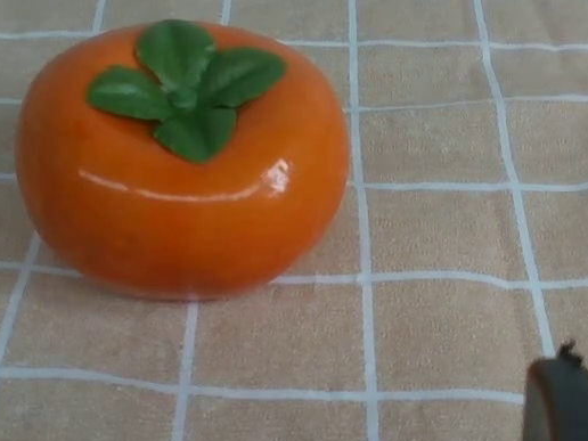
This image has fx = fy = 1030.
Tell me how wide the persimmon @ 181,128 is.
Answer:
87 mm
